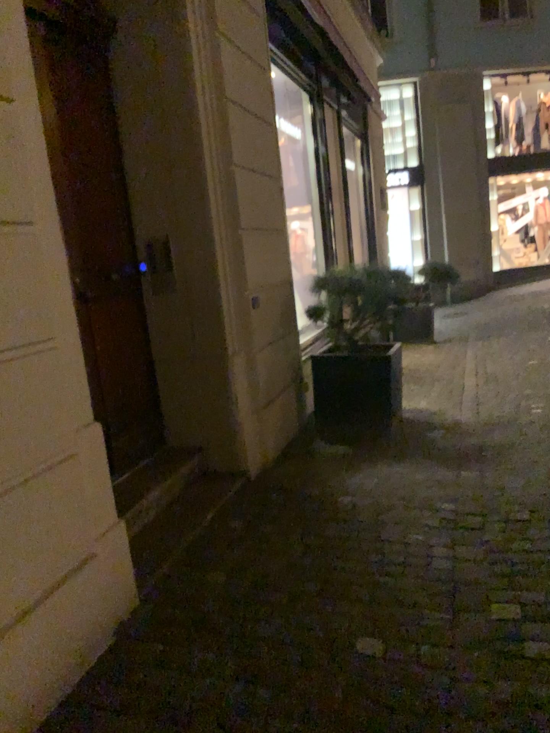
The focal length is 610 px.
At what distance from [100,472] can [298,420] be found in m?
2.57

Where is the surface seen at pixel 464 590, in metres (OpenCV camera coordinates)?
(0.72, 0.88, 2.32)

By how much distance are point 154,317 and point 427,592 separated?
2273mm

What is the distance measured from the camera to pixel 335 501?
10.8ft

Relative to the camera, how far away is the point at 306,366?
4699 mm

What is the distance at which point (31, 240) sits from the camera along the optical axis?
1.96 metres

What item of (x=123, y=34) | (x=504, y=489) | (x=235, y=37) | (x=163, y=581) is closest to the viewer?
(x=163, y=581)

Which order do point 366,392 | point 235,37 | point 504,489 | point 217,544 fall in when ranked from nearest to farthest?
1. point 217,544
2. point 504,489
3. point 235,37
4. point 366,392

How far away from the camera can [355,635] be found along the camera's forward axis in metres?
2.12

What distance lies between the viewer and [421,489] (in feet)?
11.0

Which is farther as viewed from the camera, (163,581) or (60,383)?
(163,581)

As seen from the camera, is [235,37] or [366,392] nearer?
[235,37]

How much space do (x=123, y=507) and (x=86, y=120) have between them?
2.08 m

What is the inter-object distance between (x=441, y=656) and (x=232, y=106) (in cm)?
325

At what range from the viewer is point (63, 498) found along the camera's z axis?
2.02 meters

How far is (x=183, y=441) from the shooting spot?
3834 mm

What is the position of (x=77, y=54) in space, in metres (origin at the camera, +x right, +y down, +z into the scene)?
(-1.05, -1.62, 3.27)

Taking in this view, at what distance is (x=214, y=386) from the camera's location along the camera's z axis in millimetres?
3752

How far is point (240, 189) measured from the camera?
3926mm

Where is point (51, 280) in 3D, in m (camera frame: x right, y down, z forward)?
(-0.75, -0.26, 2.08)

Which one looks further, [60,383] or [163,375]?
[163,375]

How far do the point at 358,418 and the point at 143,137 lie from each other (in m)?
2.48

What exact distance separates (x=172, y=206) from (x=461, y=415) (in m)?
2.67
